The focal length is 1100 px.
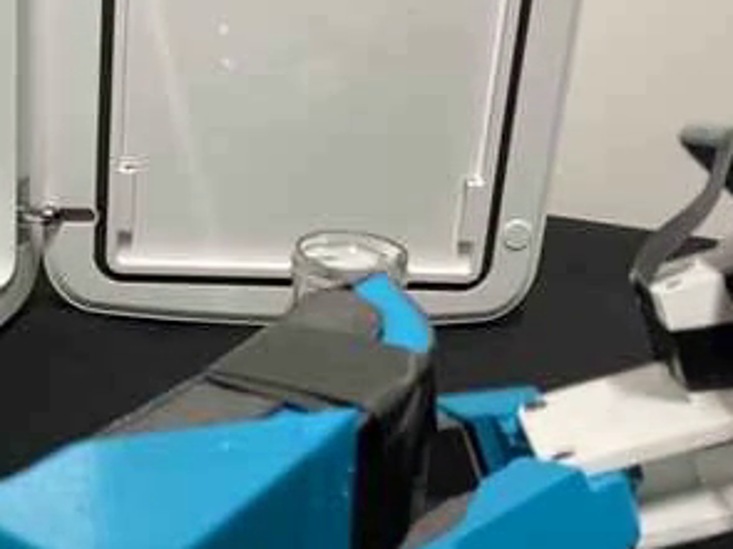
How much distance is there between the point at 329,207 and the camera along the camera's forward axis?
0.581 meters

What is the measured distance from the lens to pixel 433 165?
0.584 metres

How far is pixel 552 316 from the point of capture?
2.093 feet

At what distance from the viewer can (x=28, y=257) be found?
21.95 inches

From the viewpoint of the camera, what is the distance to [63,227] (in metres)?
0.551

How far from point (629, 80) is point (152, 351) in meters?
0.378

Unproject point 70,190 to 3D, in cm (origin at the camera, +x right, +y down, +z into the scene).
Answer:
(-14.9, -4.2, 54.5)

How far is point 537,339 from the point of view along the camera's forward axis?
608 millimetres

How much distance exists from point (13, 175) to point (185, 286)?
106mm

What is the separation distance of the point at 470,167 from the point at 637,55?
21.1 cm

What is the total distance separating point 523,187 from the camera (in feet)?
1.951

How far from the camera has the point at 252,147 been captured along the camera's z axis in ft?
1.835

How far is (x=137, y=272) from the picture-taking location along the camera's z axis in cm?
56.6

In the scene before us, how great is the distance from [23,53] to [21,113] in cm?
3.0

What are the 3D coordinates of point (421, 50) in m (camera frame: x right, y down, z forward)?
(0.027, -0.112, 0.559)

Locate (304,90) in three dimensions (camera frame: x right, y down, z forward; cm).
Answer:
(-3.1, -9.3, 55.4)

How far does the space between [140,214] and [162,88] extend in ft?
0.222

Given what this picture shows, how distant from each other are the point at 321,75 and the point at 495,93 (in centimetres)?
9.0
